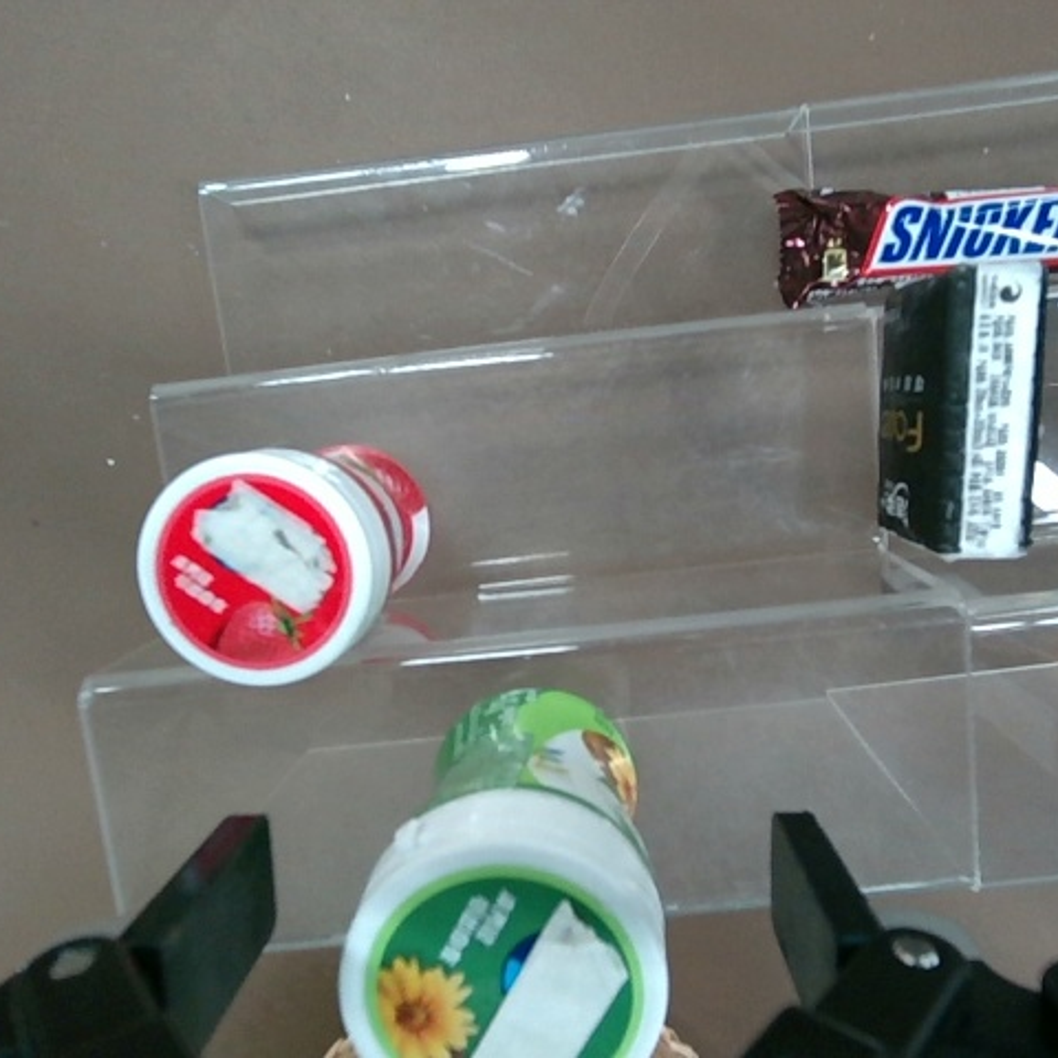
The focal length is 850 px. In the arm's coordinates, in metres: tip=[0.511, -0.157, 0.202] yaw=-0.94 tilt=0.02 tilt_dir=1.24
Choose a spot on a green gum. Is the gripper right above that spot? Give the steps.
Green gum: pixel (505, 926)
Spot straight below the gripper: (525, 821)
Offset right in the image ≈ -0.002 m
Offset up in the image ≈ -0.008 m
Image right, in the arm's axes = (cos(yaw), sin(yaw)) = (cos(-0.94), sin(-0.94)) = (0.590, -0.808)
Image up, in the arm's axes = (-sin(yaw), cos(yaw)) = (0.808, 0.590)
Move = offset right * image right + offset up * image up = -0.002 * (0.590, -0.808) + (-0.008) * (0.808, 0.590) = (-0.008, -0.003) m
New position = tip + move = (0.511, -0.157) + (-0.008, -0.003) = (0.503, -0.160) m
Distance to move = sqrt((-0.008)^2 + (-0.003)^2) = 0.009 m
Lined up (within 0.02 m)? 0.009 < 0.02, so yes
